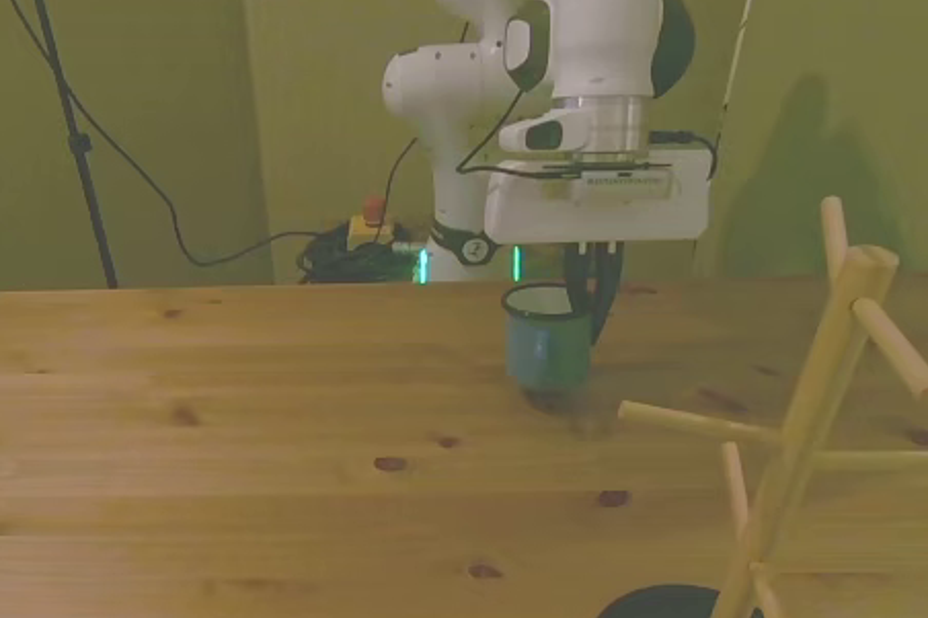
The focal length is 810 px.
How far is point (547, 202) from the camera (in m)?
0.72
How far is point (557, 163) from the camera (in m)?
0.70
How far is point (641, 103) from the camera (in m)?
0.68
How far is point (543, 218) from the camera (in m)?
0.72
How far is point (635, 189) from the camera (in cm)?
71.8
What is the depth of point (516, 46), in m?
0.75
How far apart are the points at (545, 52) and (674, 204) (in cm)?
17.8
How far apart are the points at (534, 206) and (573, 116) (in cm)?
8.3
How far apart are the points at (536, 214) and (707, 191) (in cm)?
15.2
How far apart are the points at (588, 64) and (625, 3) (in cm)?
5.3
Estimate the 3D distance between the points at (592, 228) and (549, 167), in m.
0.07
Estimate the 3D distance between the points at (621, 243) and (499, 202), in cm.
12.1
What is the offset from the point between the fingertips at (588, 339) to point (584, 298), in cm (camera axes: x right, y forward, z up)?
-1.0, -2.2, 3.8
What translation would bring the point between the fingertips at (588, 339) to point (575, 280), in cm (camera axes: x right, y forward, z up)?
-1.9, -2.7, 5.5
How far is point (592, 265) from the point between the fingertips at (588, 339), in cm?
7.4
